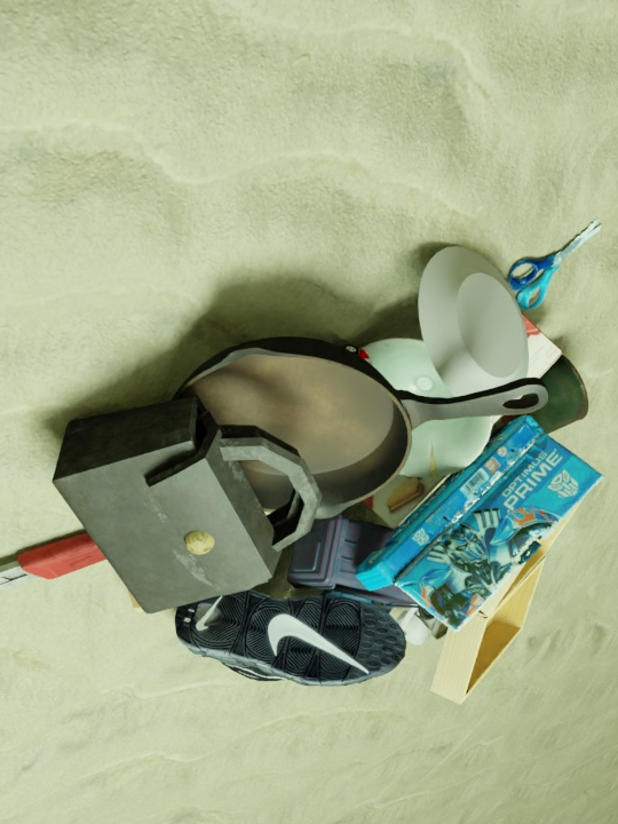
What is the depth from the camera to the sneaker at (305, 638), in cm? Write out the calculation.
Opposite edges: (176, 635), (405, 639)
Real size across the view ~ 25.7 cm
Size in the image = sqrt((405 - 176)**2 + (639 - 635)**2) = 229 px
Focal length ~ 1050 px
Depth = focal length * real size / size in the image = 1050 * 25.7 / 229 = 117.8 cm
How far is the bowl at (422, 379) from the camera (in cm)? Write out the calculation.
Opposite edges: (397, 338), (441, 477)
Real size across the view ~ 15.4 cm
Size in the image = sqrt((441 - 397)**2 + (477 - 338)**2) = 146 px
Depth = focal length * real size / size in the image = 1050 * 15.4 / 146 = 110.8 cm
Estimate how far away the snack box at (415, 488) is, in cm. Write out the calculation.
Opposite edges: (369, 507), (557, 345)
Real size across the view ~ 27.5 cm
Size in the image = sqrt((557 - 369)**2 + (507 - 345)**2) = 248 px
Depth = focal length * real size / size in the image = 1050 * 27.5 / 248 = 116.4 cm
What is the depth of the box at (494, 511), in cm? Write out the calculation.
Opposite edges: (569, 450), (415, 605)
Real size across the view ~ 23.0 cm
Size in the image = sqrt((569 - 415)**2 + (605 - 450)**2) = 218 px
Depth = focal length * real size / size in the image = 1050 * 23.0 / 218 = 110.8 cm
